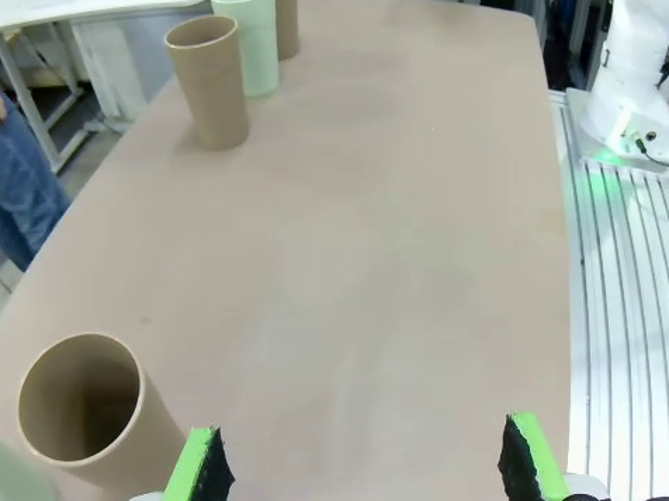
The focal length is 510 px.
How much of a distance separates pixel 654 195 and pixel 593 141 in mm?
157

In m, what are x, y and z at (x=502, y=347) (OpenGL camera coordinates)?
(0.156, -0.088, -0.448)

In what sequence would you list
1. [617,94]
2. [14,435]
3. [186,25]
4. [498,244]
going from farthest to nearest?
[617,94], [186,25], [498,244], [14,435]

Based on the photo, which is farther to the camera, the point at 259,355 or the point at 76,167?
the point at 76,167

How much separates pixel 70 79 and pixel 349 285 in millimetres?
2834

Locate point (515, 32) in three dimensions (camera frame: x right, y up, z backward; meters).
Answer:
(0.344, 0.416, -0.869)

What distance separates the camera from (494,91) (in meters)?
0.724

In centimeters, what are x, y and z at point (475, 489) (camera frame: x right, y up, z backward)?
(11.4, -18.8, -36.3)

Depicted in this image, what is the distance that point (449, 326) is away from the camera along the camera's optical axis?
1.527ft

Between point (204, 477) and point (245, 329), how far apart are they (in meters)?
0.368

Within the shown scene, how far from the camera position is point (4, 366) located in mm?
447

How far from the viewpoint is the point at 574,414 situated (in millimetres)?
540

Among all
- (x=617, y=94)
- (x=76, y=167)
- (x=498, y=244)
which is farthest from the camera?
(x=76, y=167)

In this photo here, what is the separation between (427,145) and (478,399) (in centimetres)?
34.6

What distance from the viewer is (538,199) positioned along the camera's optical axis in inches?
22.52

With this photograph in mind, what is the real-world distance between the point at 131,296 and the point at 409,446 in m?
0.316

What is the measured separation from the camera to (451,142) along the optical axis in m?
0.642

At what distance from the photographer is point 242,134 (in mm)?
656

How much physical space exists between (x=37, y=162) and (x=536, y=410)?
1.298m

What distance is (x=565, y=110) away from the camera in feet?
3.089

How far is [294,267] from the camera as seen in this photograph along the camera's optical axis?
20.38 inches

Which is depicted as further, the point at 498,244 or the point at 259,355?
the point at 498,244

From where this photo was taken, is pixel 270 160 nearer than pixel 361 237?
No
